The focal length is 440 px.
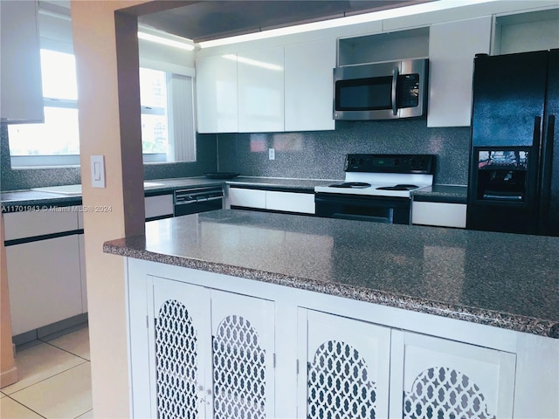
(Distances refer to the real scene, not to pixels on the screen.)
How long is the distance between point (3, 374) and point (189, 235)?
1.66 meters

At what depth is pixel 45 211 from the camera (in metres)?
2.80

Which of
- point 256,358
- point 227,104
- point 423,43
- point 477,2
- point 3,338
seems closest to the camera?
point 256,358

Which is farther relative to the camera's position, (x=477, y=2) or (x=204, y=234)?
(x=477, y=2)

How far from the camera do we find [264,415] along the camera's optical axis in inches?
50.6

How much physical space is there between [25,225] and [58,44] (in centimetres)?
150

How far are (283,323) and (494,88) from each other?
2204 millimetres

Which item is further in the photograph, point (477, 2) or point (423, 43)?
point (423, 43)

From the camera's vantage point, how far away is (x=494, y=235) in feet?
5.17

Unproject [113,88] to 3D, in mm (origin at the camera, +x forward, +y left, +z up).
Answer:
(1623, 610, 446)

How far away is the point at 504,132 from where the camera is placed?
2650mm

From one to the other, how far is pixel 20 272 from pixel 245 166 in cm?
246

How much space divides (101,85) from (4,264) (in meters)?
1.33

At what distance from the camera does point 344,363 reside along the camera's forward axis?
3.75ft

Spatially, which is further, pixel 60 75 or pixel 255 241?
pixel 60 75

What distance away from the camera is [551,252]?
1.32 meters

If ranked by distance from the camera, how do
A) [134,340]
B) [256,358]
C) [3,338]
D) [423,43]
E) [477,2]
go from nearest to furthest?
1. [256,358]
2. [134,340]
3. [3,338]
4. [477,2]
5. [423,43]

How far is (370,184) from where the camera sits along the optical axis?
12.0 feet

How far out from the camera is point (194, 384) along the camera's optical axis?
56.3 inches

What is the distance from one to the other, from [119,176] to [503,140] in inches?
87.1

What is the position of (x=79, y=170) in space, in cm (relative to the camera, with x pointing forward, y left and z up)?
(351, 160, 31)

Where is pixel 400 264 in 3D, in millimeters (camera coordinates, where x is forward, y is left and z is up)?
(1194, -328, -150)

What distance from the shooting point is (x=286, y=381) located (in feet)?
4.02
